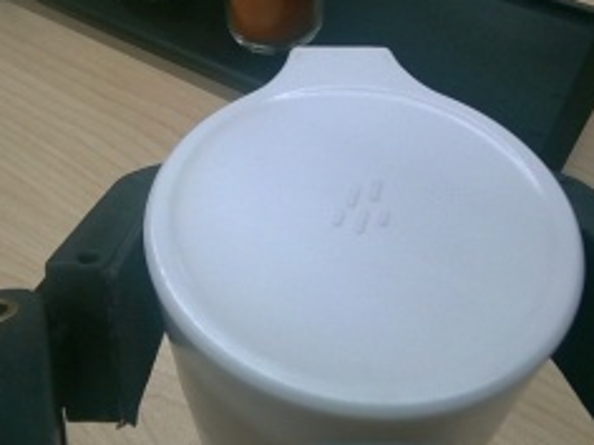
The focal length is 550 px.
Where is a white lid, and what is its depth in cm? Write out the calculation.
Location: (366, 255)
Endpoints: (191, 132), (538, 365)
Apparent size = √((538 - 191)² + (365 - 132)²) = 418 px
Physical size ≈ 5.6 cm
Distance from the camera = focal length × physical size / apparent size = 550 × 5.6 / 418 = 7.4 cm
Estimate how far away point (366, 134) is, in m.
0.084
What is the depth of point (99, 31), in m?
0.409
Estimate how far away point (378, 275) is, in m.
0.067
